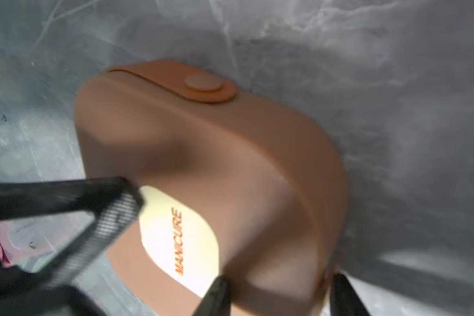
Looking through the wrist camera, the vertical separation between the gripper's forward line and the brown rounded-square plastic case @ [237, 155] is 0.05 m up.
Looking through the camera, the brown rounded-square plastic case @ [237, 155] is about 0.07 m away.
